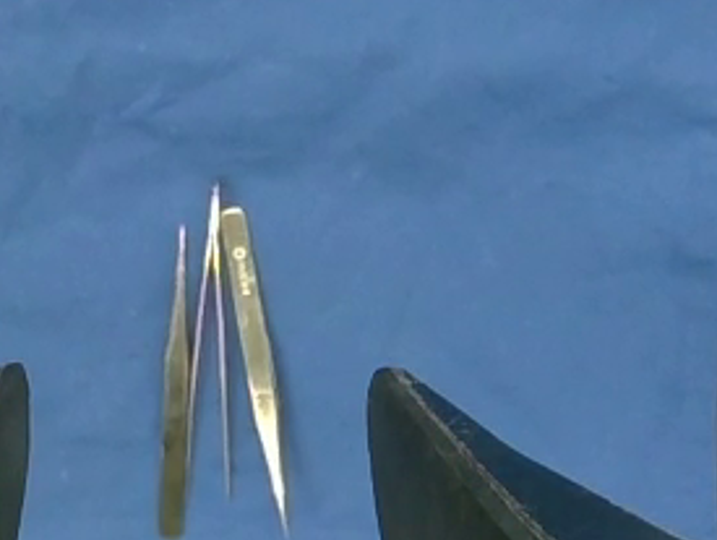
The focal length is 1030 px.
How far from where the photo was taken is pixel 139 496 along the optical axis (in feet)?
1.360

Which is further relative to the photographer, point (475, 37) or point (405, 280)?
point (405, 280)

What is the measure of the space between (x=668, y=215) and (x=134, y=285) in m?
0.201

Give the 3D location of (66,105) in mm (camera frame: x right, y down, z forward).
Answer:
(-108, -61, 368)

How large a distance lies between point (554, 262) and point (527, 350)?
36mm

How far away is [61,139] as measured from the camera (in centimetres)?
37.2

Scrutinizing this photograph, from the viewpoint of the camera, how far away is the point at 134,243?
38.6 cm

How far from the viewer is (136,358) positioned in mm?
399

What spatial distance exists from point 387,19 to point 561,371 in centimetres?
15.0

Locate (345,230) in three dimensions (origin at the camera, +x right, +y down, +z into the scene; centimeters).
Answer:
(-0.6, -1.5, 39.0)

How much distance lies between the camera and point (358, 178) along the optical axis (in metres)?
0.384

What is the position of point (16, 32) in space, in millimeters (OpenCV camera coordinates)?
(-124, -87, 360)

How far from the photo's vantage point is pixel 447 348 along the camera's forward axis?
40.5 cm

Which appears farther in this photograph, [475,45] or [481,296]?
[481,296]

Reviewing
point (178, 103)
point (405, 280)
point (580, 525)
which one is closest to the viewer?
point (580, 525)

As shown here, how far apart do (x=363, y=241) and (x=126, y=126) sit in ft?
0.323

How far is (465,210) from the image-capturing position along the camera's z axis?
390mm

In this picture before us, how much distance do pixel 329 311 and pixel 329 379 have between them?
0.091 ft

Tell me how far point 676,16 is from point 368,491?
210mm

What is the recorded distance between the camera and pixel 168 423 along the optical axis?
0.406m

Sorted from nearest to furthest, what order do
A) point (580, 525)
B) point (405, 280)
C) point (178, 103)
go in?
point (580, 525) → point (178, 103) → point (405, 280)

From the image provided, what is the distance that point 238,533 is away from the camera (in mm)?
421

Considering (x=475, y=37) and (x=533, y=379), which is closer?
(x=475, y=37)
